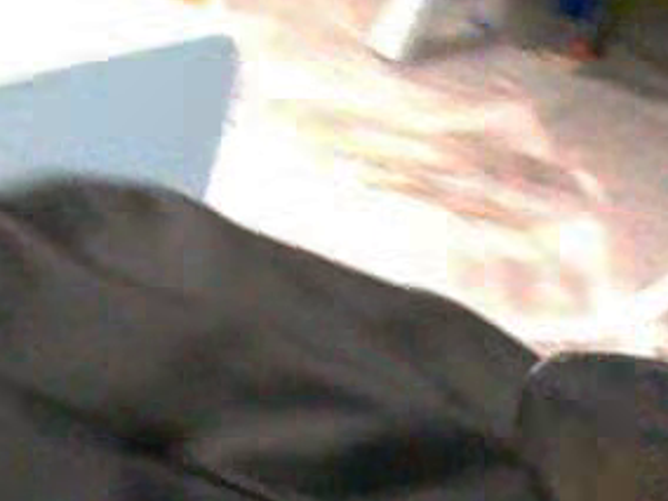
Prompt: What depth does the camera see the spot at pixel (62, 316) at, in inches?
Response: 9.1 inches

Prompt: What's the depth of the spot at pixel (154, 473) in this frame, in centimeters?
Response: 21.2 centimeters

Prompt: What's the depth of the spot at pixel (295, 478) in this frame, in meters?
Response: 0.214 meters

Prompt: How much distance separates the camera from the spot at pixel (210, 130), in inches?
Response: 19.3 inches

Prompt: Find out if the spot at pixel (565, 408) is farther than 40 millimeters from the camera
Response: yes

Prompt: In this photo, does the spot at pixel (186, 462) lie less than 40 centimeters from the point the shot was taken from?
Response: yes

